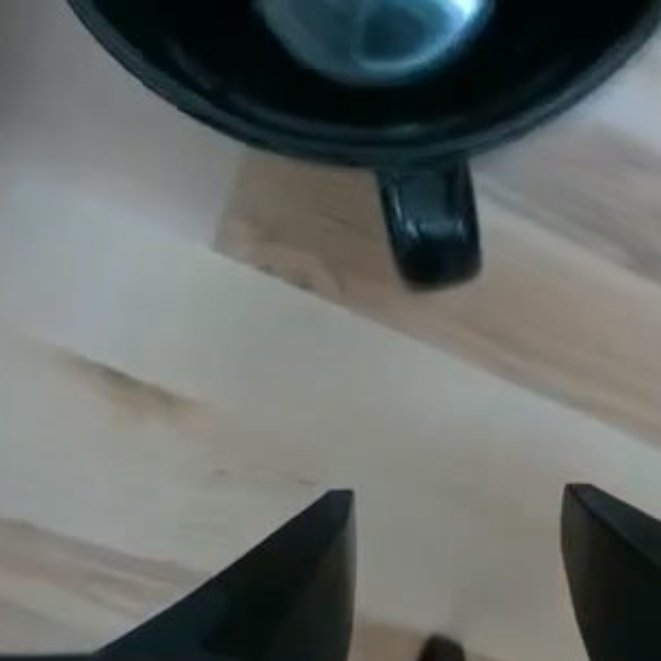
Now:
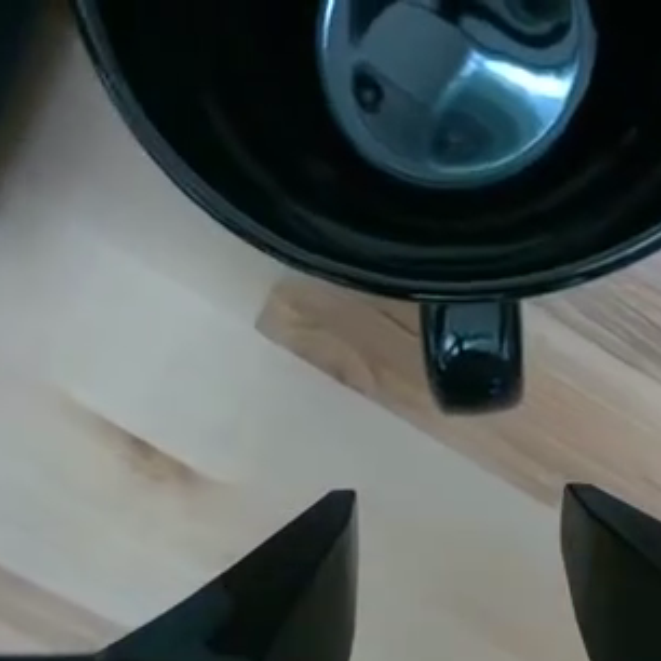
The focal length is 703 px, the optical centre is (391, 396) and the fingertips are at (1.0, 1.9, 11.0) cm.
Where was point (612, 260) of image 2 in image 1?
[540, 115]
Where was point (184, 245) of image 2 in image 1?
[132, 174]
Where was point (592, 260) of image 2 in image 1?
[523, 117]
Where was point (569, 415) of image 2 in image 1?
[524, 297]
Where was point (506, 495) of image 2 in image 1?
[475, 380]
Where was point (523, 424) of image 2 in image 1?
[484, 310]
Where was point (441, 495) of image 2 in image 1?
[414, 388]
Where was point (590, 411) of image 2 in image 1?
[543, 290]
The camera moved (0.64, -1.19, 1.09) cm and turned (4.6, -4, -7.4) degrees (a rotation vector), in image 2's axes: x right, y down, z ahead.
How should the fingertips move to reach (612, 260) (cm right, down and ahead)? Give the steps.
Match in image 1: (540, 115)
Lens distortion: small
With the camera's turn undone = (540, 115) rotated by (-4.6, 4, 7.4) degrees = (619, 198)
Shift in y = 198 - 260 = -62 px
Pixels from centre = 198 - 396 = -198 px
Depth = (focal length * move down - pixels from centre * move ahead) / shift = (703 * (-1.19) - (-198) * 1.09) / (-62) = (-836.57 - (-215.82)) / (-62) = -620.75 / (-62) = 10.0 cm
Right of the camera = (x - centre x) * depth / focal length = (612 - 391) * 10.0 / 703 = 3.1 cm
Down from the camera = (y - centre y) * depth / focal length = (260 - 396) * 10.0 / 703 = -1.9 cm
From the fingertips = (right, down, depth) - fingertips = (3.1, -1.9, 10.0) - (1.0, 1.9, 11.0) = (2.1, -3.8, -1.0) cm
Is that point where the fingertips would close? no
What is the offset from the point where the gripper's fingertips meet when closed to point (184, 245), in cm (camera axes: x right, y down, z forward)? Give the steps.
Match in image 1: (132, 174)
Lens distortion: small
With the camera's turn undone = (132, 174) rotated by (-4.6, 4, 7.4) degrees = (217, 212)
Shift in x = 217 - 184 = 33 px
Pixels from centre = 217 - 391 = -174 px
Depth = (focal length * move right - pixels from centre * move ahead) / shift = (703 * 0.64 - (-174) * 1.09) / 33 = (449.92 - (-189.66)) / 33 = 639.58 / 33 = 19.4 cm
Right of the camera = (x - centre x) * depth / focal length = (184 - 391) * 19.4 / 703 = -5.7 cm
Down from the camera = (y - centre y) * depth / focal length = (245 - 396) * 19.4 / 703 = -4.2 cm
From the fingertips = (right, down, depth) - fingertips = (-5.7, -4.2, 19.4) - (1.0, 1.9, 11.0) = (-6.7, -6.1, 8.4) cm
Is that point where the fingertips would close? no
